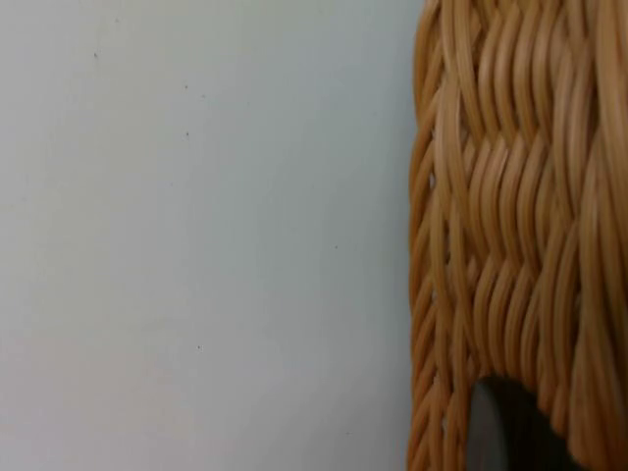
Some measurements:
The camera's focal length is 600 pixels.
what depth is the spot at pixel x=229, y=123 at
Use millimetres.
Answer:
220 millimetres
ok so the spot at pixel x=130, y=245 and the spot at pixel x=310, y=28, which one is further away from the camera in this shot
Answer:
the spot at pixel x=310, y=28
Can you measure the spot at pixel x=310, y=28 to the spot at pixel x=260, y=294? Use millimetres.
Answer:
106 millimetres
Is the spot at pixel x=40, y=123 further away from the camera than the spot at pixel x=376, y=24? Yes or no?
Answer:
no
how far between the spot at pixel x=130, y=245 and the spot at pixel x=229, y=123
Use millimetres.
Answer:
57 millimetres
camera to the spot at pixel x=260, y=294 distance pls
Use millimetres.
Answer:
232 millimetres
